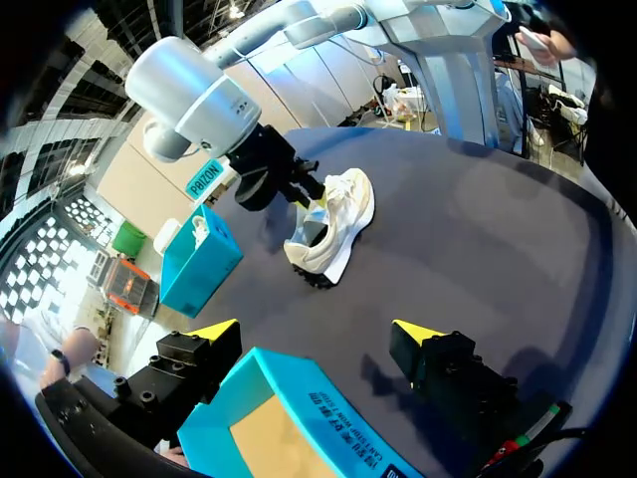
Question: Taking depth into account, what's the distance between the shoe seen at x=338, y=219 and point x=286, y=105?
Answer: Point x=286, y=105 lies at a distance from the shoe seen at x=338, y=219 of about 2.26 meters.

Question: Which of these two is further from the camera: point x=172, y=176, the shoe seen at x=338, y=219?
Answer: For point x=172, y=176 versus the shoe seen at x=338, y=219, the deeper object is point x=172, y=176.

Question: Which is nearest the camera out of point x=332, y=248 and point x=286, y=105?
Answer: Of point x=332, y=248 and point x=286, y=105, nearest the camera position is point x=332, y=248.

